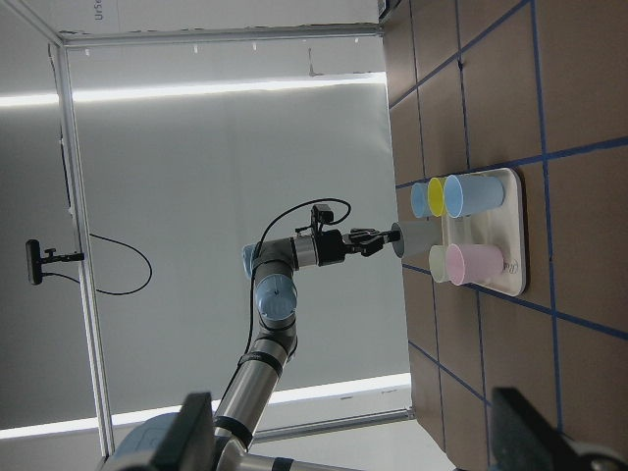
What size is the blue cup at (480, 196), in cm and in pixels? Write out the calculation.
Real size ≈ 9.9 cm
Endpoints: (444, 196), (503, 196)
Size in pixels = 503 − 444 = 59 px
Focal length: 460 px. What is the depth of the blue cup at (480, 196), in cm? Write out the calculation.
Depth = focal length × real size ÷ size in pixels = 460 × 9.9 ÷ 59 = 77.2 cm
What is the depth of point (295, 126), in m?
2.61
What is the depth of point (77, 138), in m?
1.29
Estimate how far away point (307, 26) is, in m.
1.38
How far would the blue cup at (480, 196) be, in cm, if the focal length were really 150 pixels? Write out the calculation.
Depth = focal length × real size ÷ size in pixels = 150 × 9.9 ÷ 59 = 25.2 cm
